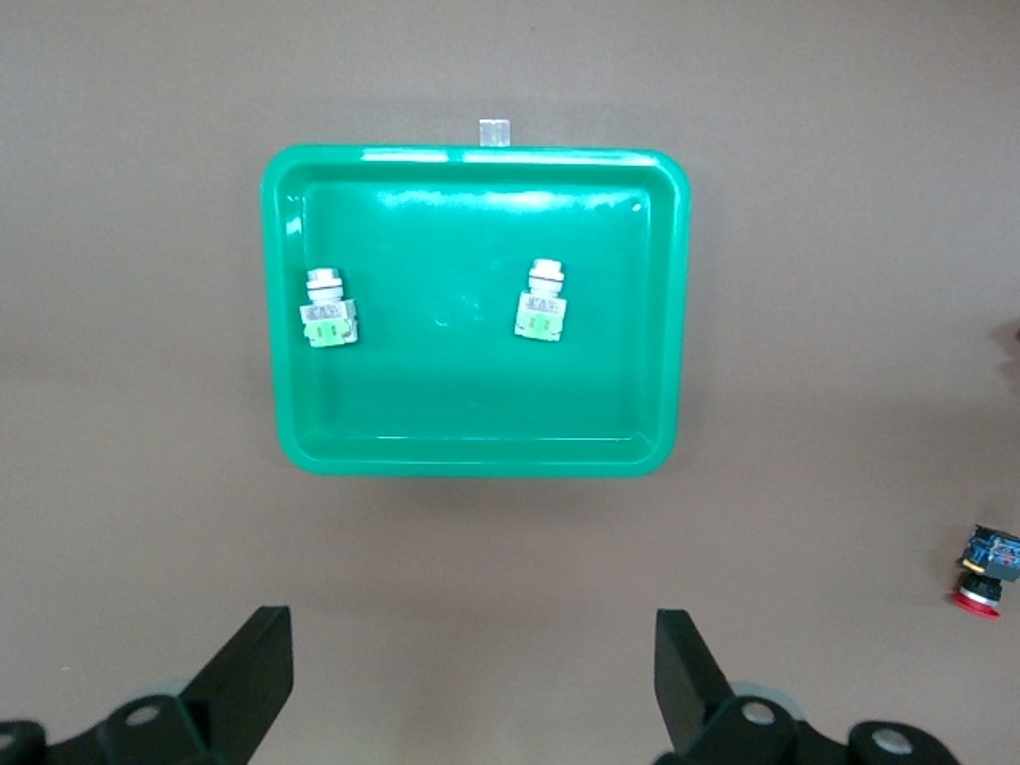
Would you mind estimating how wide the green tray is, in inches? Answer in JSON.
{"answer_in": 13.0}
